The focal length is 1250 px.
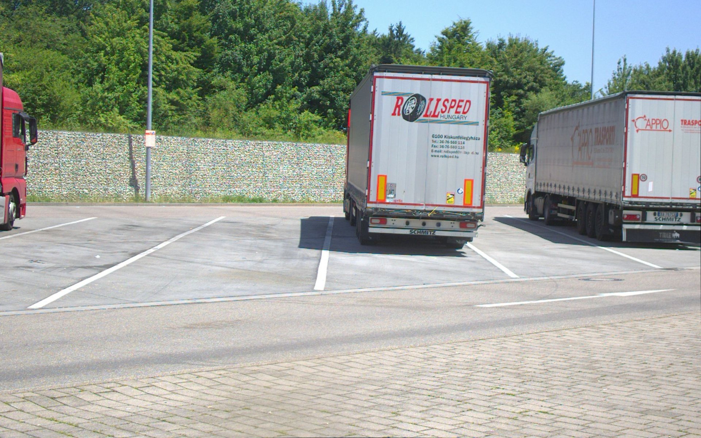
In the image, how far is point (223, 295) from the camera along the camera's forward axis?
17892 mm

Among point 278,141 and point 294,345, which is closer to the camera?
point 294,345

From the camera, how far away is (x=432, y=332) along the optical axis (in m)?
13.3

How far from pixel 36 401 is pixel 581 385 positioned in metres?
3.87

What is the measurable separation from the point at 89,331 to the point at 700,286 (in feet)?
37.6

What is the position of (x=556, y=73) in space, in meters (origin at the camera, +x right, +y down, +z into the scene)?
(11.75, -7.88, 70.58)

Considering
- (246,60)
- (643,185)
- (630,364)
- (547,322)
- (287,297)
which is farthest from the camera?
(246,60)

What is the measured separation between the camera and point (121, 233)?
29.4m

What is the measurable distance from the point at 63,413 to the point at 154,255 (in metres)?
16.3

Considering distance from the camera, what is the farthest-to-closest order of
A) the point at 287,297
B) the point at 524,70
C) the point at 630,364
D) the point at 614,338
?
the point at 524,70, the point at 287,297, the point at 614,338, the point at 630,364

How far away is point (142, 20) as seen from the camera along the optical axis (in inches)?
2080

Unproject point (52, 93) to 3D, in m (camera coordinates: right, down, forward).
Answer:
(-11.45, -4.63, 48.42)

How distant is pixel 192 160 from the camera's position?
50041mm

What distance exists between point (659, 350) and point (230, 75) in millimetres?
45888

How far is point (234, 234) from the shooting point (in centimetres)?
3114

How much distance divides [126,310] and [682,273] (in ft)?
41.6

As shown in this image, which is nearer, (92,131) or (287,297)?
(287,297)

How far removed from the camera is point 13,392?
893 centimetres

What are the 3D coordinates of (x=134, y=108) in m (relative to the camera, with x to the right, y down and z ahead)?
(-8.86, -4.35, 51.79)

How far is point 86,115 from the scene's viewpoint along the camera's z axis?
48.8m

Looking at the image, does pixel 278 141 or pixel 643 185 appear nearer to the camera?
pixel 643 185

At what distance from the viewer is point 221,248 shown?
26.2 meters

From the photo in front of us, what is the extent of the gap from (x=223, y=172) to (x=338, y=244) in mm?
22939
